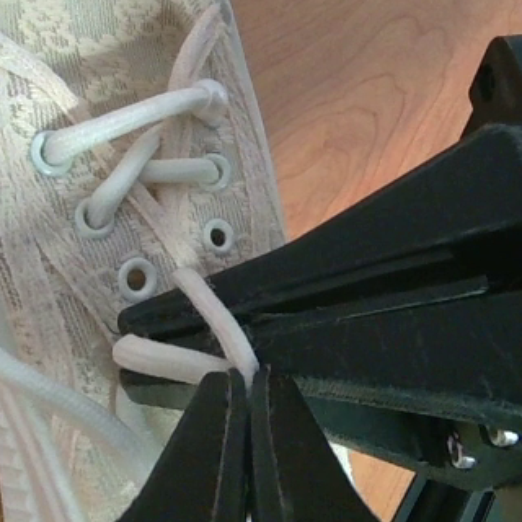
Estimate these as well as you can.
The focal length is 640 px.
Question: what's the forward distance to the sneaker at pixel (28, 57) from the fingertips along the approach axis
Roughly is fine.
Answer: 5 cm.

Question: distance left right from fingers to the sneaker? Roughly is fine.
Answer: 4 cm left.

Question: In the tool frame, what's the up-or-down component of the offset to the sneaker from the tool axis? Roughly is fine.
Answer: 4 cm up.

